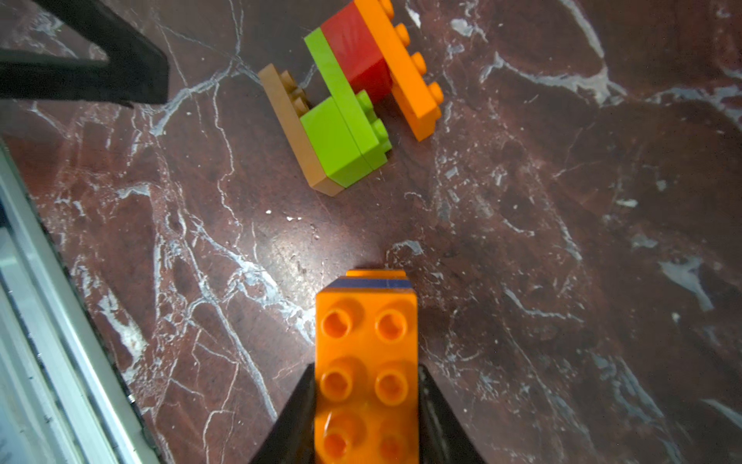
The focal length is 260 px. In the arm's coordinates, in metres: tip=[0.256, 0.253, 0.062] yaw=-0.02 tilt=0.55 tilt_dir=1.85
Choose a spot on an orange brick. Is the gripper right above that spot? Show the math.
Orange brick: at (367, 306)
Where the gripper would land: (366, 376)
Error right in the image: about 0.002 m
Error up in the image: about 0.027 m
Image right, in the arm's axes = (cos(yaw), sin(yaw)) = (cos(-0.02), sin(-0.02)) = (1.000, -0.020)
Image up, in the arm's axes = (-sin(yaw), cos(yaw)) = (0.020, 1.000)
Move = error right * image right + error up * image up = 0.002 * (1.000, -0.020) + 0.027 * (0.020, 1.000) = (0.003, 0.027) m
New position = tip + move = (0.256, 0.253) + (0.003, 0.027) = (0.259, 0.280) m
Distance to move = sqrt(0.003^2 + 0.027^2) = 0.027 m
Lined up (within 0.02 m)? 0.027 >= 0.02, so no
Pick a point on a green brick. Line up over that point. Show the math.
Green brick: at (369, 134)
Where the gripper would land: (366, 376)
Error right in the image: about -0.003 m
Error up in the image: about 0.093 m
Image right, in the arm's axes = (cos(yaw), sin(yaw)) = (cos(-0.02), sin(-0.02)) = (1.000, -0.020)
Image up, in the arm's axes = (-sin(yaw), cos(yaw)) = (0.020, 1.000)
Move = error right * image right + error up * image up = -0.003 * (1.000, -0.020) + 0.093 * (0.020, 1.000) = (-0.001, 0.093) m
New position = tip + move = (0.256, 0.253) + (-0.001, 0.093) = (0.255, 0.346) m
Distance to move = sqrt((-0.001)^2 + 0.093^2) = 0.093 m
Lined up already (within 0.02 m)? 0.093 >= 0.02, so no
